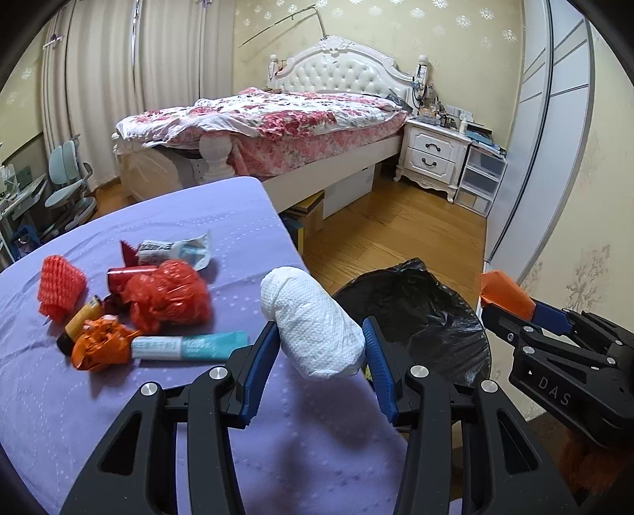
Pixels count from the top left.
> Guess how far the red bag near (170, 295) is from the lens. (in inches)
6 in from the camera.
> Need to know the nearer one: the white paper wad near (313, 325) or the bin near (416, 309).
That's the white paper wad.
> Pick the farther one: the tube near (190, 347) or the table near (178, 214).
the table
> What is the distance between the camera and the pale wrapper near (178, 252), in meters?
It's 0.20 m away.
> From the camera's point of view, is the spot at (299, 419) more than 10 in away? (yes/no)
no
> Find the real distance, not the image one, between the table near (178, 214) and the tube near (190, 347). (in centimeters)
They're about 22 cm apart.
